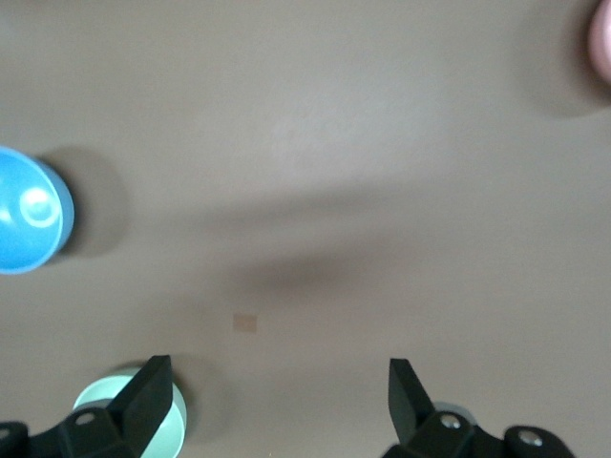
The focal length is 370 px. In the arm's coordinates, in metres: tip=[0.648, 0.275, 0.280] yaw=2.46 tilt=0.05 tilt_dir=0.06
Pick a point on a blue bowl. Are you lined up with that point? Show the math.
Blue bowl: pixel (36, 205)
Going straight down, the gripper lands at: (305, 244)
Offset right in the image ≈ -0.322 m
Offset up in the image ≈ 0.051 m
Image right, in the arm's axes = (cos(yaw), sin(yaw)) = (cos(2.46), sin(2.46)) = (-0.777, 0.630)
Image up, in the arm's axes = (-sin(yaw), cos(yaw)) = (-0.630, -0.777)
Move = offset right × image right + offset up × image up = -0.322 × (-0.777, 0.630) + 0.051 × (-0.630, -0.777) = (0.218, -0.242) m
Goal = tip + move = (0.648, 0.275) + (0.218, -0.242) = (0.866, 0.033) m
Distance to move = √(0.218² + (-0.242)²) = 0.326 m
Lined up (within 0.02 m)? 0.326 ≥ 0.02, so no
